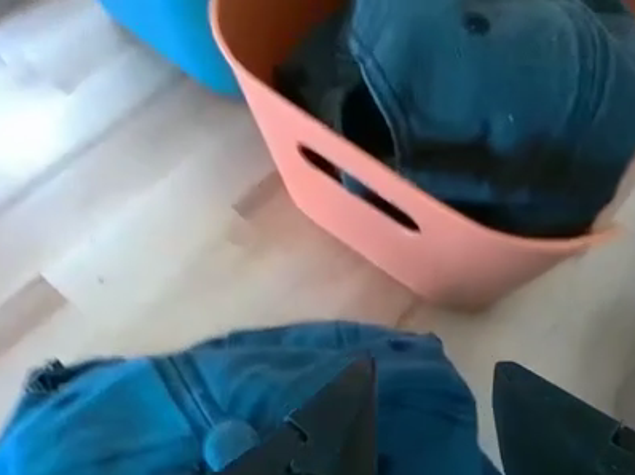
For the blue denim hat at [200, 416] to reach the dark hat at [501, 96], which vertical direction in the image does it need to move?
Up.
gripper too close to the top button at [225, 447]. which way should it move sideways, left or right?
Right.
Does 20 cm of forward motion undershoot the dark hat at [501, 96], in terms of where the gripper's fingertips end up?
No.
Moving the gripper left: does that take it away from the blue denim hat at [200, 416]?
No.
